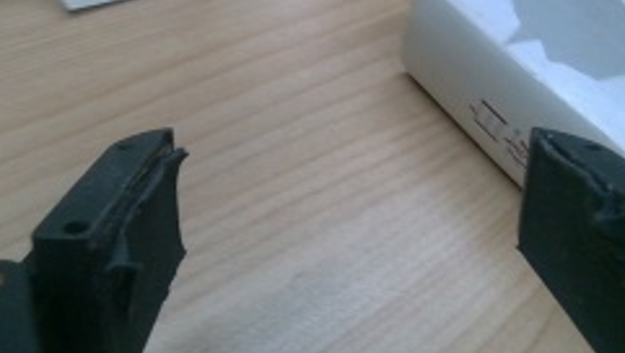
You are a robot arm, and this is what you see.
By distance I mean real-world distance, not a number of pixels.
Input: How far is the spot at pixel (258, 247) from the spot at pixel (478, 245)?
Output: about 60 millimeters
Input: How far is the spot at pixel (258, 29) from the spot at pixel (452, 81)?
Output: about 72 millimeters
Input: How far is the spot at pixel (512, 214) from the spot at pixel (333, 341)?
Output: about 65 millimeters
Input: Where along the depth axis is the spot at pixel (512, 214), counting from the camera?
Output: about 165 millimeters
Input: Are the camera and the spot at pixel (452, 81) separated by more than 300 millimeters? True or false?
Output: false
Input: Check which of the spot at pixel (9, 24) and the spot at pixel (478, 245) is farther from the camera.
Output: the spot at pixel (9, 24)
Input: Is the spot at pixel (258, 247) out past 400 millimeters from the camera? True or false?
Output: false
